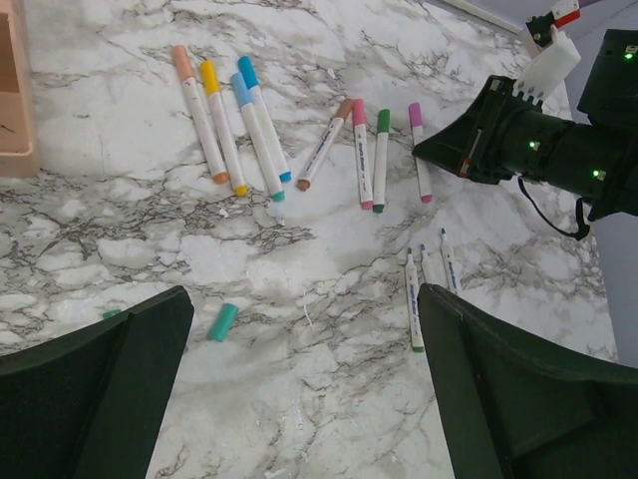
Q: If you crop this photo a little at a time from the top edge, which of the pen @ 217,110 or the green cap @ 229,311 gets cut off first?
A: The pen
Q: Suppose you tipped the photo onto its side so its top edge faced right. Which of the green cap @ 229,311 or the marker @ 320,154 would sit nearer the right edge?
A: The marker
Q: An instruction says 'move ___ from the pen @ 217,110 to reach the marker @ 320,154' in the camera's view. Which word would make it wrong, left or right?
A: Left
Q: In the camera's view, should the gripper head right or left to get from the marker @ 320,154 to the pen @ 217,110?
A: Left
